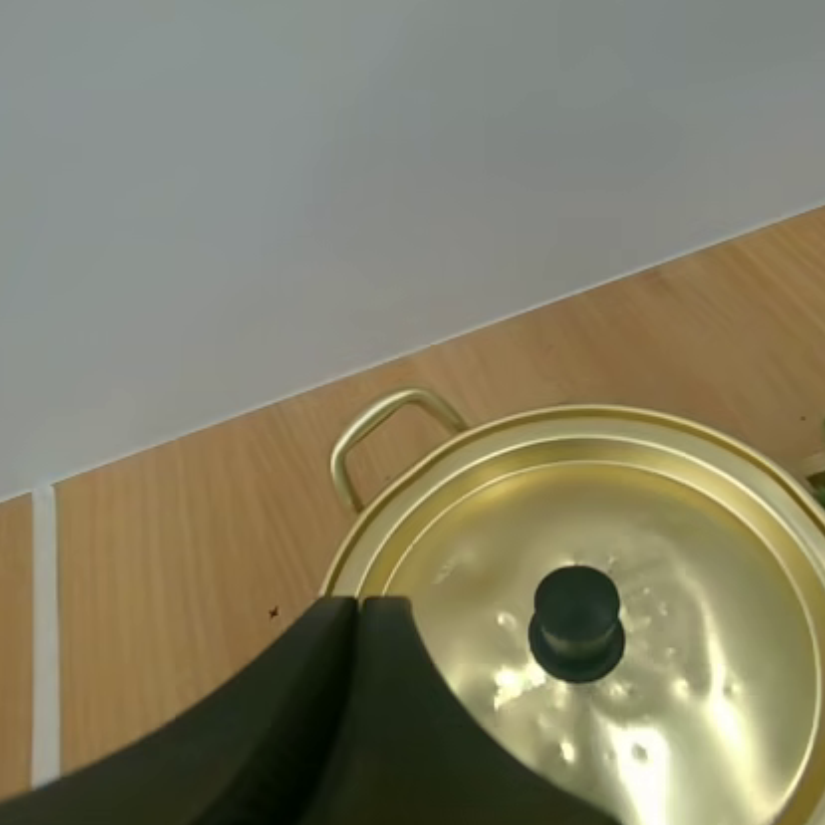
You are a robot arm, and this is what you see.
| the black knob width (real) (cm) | 2.7 |
